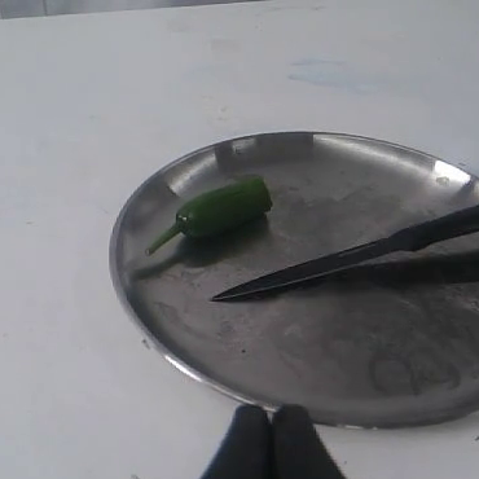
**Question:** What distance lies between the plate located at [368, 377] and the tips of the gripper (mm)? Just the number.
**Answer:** 190

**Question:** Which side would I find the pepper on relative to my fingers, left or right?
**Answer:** left

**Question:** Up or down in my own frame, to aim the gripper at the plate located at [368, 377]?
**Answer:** down

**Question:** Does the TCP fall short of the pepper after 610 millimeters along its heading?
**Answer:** No.

